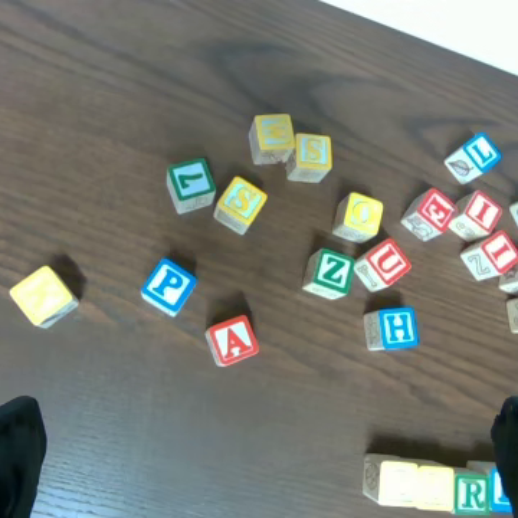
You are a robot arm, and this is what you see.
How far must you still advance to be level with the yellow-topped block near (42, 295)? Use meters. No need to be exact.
0.20 m

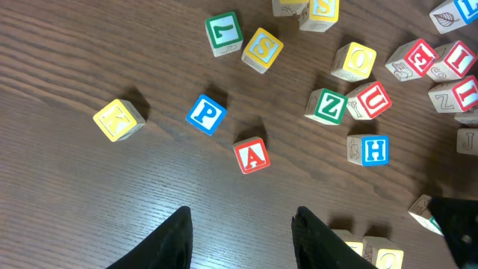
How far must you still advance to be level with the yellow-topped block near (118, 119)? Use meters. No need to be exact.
0.14 m

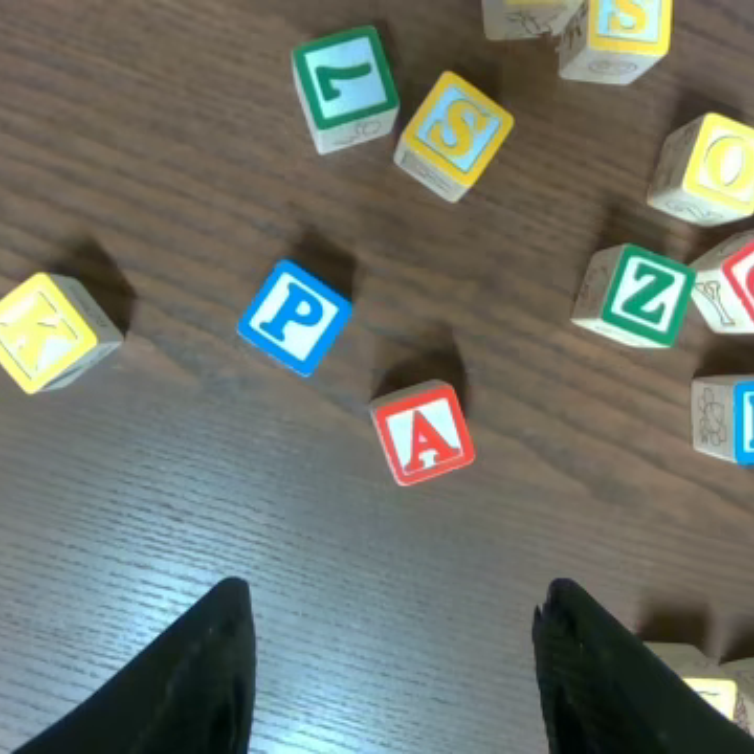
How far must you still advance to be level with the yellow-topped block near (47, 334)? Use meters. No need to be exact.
0.14 m

